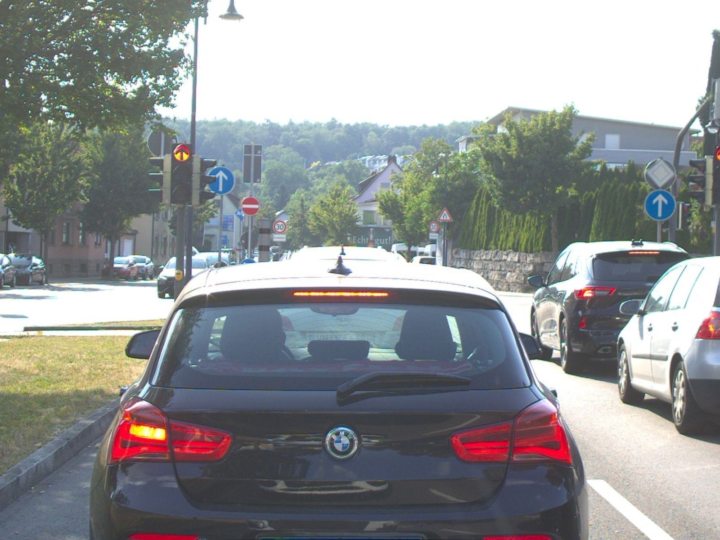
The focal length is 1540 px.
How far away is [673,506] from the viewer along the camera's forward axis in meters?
9.21

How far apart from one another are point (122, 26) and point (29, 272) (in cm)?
5361

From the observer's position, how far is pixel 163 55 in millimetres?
16442

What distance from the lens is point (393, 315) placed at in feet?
17.4

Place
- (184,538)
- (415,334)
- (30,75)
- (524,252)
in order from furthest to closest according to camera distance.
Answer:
1. (524,252)
2. (30,75)
3. (415,334)
4. (184,538)

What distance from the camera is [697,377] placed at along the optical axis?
41.2 ft

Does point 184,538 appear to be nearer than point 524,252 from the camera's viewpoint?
Yes

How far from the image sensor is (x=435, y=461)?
486 cm

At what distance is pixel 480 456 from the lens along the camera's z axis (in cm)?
495

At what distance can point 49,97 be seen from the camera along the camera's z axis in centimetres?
1591

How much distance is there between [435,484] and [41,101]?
11.7 meters

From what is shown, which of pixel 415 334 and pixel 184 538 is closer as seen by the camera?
pixel 184 538

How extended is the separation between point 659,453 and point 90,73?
7470 millimetres

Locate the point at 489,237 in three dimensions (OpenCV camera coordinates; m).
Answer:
(6.65, -1.67, 79.42)

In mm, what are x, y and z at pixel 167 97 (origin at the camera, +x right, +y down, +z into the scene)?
(-2199, -1954, 17535)

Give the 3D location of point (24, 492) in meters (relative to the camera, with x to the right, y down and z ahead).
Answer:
(-1.96, 1.29, 8.98)

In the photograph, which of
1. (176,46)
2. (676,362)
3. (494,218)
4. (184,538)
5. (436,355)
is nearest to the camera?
(184,538)

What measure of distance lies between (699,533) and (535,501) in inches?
145

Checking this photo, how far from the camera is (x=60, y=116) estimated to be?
19.5 m

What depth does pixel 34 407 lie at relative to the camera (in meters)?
13.2

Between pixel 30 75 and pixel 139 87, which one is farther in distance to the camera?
pixel 139 87

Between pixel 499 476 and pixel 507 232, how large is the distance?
70796mm

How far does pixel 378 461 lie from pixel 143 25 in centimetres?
1154
